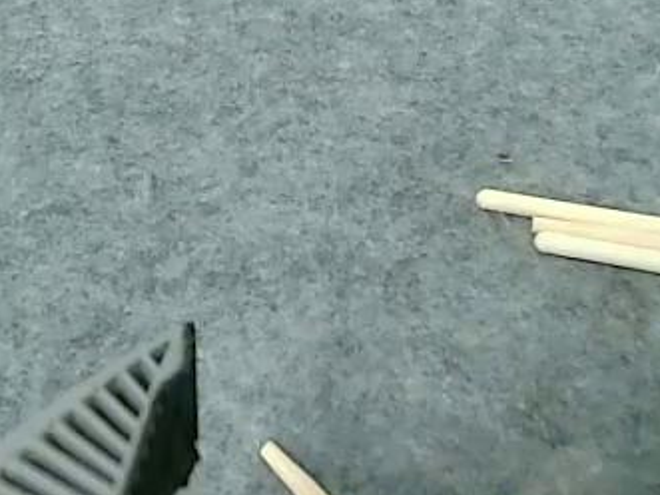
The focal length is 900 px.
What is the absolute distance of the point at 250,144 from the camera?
0.816ft

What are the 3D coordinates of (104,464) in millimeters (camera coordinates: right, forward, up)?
(-23, 93, -22)

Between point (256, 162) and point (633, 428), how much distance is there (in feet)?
0.372

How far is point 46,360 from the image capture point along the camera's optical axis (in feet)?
0.687

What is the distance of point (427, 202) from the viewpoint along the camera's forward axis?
9.41 inches

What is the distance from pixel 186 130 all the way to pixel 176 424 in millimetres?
155

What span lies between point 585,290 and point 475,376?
3.7 cm

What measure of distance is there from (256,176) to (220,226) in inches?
0.75

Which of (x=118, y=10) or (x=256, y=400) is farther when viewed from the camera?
(x=118, y=10)

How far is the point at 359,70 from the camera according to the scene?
0.267 m

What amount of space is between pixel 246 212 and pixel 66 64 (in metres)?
0.080

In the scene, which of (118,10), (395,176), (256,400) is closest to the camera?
(256,400)

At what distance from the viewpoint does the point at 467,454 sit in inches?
7.89

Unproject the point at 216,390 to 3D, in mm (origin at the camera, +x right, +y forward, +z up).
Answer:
(-26, 206, -32)

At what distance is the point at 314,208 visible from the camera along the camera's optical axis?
23.7 cm

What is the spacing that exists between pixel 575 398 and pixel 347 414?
0.167 feet

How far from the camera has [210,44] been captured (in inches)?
10.69

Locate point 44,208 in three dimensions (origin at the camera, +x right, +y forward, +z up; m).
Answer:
(-0.076, 0.234, 0.010)

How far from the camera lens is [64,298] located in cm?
21.9

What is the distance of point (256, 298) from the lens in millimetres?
221

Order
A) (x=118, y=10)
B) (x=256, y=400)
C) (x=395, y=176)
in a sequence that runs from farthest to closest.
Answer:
(x=118, y=10) > (x=395, y=176) > (x=256, y=400)

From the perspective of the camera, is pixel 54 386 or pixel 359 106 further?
pixel 359 106

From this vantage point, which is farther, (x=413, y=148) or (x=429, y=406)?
(x=413, y=148)
